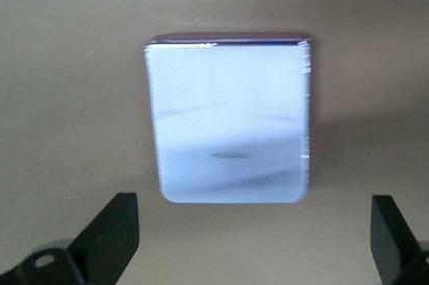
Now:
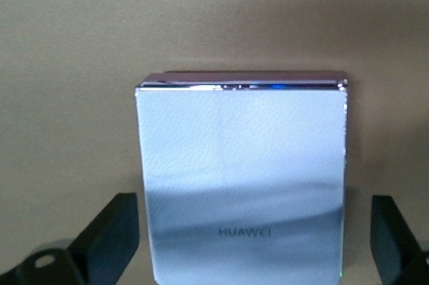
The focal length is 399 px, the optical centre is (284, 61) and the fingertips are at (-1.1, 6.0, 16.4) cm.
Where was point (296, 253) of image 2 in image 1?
[271, 173]
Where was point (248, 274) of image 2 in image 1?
[236, 188]
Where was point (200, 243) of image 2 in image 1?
[198, 164]
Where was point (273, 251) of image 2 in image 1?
[254, 170]
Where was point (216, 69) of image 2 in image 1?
[207, 31]
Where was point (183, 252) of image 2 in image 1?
[185, 172]
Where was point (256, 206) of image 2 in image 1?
[240, 135]
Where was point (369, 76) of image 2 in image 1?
[328, 37]
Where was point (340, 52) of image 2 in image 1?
[307, 18]
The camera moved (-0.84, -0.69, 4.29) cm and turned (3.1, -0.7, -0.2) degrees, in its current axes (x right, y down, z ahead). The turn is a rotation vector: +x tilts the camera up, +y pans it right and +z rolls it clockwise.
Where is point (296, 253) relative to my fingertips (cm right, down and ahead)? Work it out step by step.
Same point in image 1: (271, 173)
Lens distortion: small
Corrected for the turn = (271, 173) rotated by (-3.1, 0.7, 0.2) degrees = (275, 197)
Shift in y = 197 − 253 = -56 px
Pixels from centre = 197 − 61 = 136 px
Depth = (focal length × move down − pixels from centre × move ahead) / shift = (399 × (-0.69) − 136 × 4.29) / (-56) = (-275.31 − 583.44) / (-56) = -858.75 / (-56) = 15.3 cm
Right of the camera ≈ 0.4 cm
Down from the camera ≈ 7.5 cm
From the fingertips = (right, down, depth) − fingertips = (0.4, 7.5, 15.3) − (-1.1, 6.0, 16.4) = (1.5, 1.5, -1.1) cm
Between the fingers? maybe
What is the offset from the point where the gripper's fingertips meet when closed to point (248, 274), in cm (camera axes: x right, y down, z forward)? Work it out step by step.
Same point in image 1: (236, 188)
Lens distortion: small
Corrected for the turn = (236, 188) rotated by (-3.1, 0.7, 0.2) degrees = (240, 212)
Shift in y = 212 − 274 = -62 px
Pixels from centre = 212 − 61 = 151 px
Depth = (focal length × move down − pixels from centre × move ahead) / shift = (399 × (-0.69) − 151 × 4.29) / (-62) = (-275.31 − 647.79) / (-62) = -923.1 / (-62) = 14.9 cm
Right of the camera ≈ -1.4 cm
Down from the camera ≈ 8.1 cm
From the fingertips = (right, down, depth) − fingertips = (-1.4, 8.1, 14.9) − (-1.1, 6.0, 16.4) = (-0.3, 2.1, -1.5) cm
Between the fingers? no
